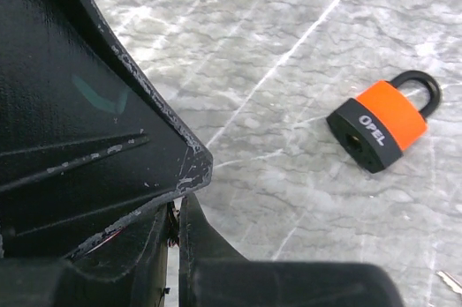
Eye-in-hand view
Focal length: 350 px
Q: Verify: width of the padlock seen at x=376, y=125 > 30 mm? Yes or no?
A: Yes
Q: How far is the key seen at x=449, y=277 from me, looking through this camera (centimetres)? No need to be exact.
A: 21 cm
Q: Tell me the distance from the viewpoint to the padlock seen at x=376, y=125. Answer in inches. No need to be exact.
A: 8 in
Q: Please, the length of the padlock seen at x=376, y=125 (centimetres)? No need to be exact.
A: 7 cm
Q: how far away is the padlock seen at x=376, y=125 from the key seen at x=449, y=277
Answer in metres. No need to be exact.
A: 0.10 m
